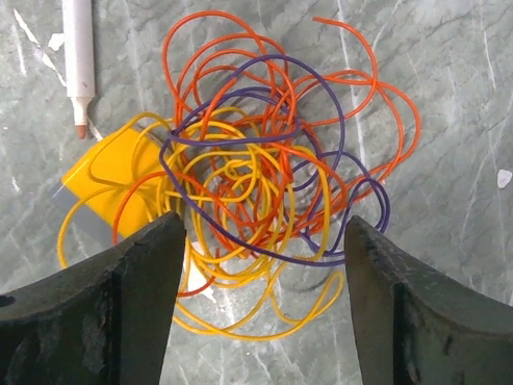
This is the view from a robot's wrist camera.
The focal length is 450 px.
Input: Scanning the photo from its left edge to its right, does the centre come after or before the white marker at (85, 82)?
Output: After.
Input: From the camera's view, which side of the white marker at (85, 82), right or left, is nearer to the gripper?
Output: Right.
